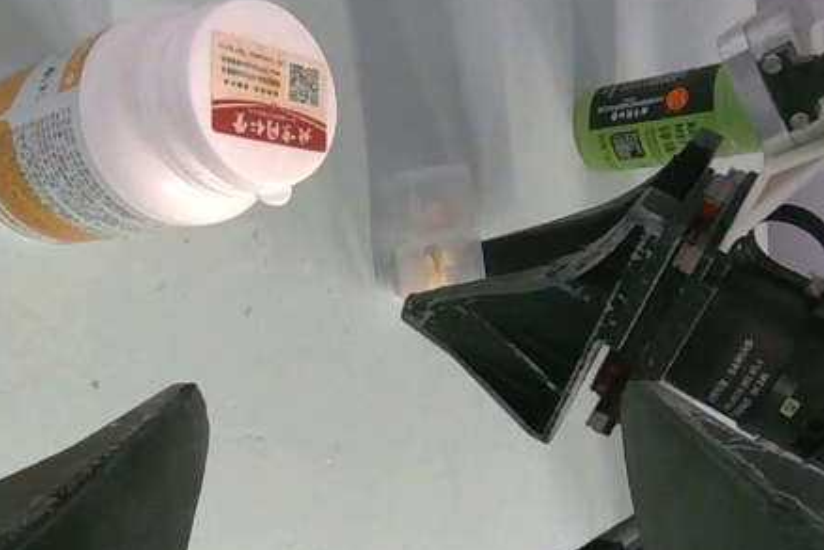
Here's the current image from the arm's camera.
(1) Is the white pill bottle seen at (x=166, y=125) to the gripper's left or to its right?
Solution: Left
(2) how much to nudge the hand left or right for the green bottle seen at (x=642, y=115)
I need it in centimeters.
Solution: Right 12 cm
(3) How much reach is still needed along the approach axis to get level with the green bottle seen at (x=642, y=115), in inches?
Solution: About 11 in
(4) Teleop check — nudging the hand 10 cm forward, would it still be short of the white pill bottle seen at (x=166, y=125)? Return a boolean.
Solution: False
